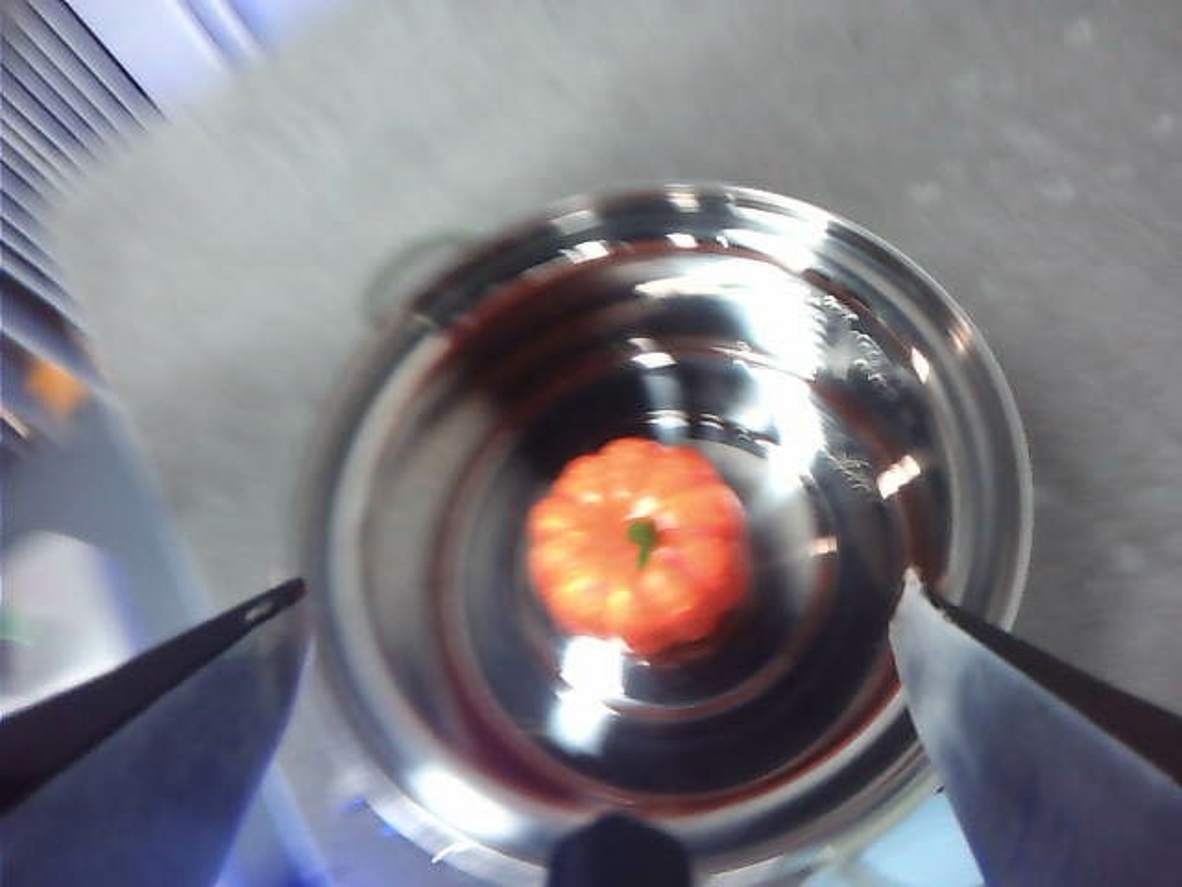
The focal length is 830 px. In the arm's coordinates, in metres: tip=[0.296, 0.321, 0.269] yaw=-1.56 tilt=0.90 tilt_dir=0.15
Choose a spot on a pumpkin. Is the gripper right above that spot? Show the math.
Pumpkin: at (641, 544)
Where the gripper would land: (696, 781)
Error right in the image: about -0.010 m
Error up in the image: about 0.067 m
Image right, in the arm's axes = (cos(yaw), sin(yaw)) = (cos(-1.56), sin(-1.56)) = (0.011, -1.000)
Image up, in the arm's axes = (-sin(yaw), cos(yaw)) = (1.000, 0.011)
Move = error right * image right + error up * image up = -0.010 * (0.011, -1.000) + 0.067 * (1.000, 0.011) = (0.067, 0.011) m
Target = tip + move = (0.296, 0.321) + (0.067, 0.011) = (0.363, 0.332) m
Length of the move = sqrt(0.067^2 + 0.011^2) = 0.068 m
Lined up (within 0.02 m)? 0.068 >= 0.02, so no
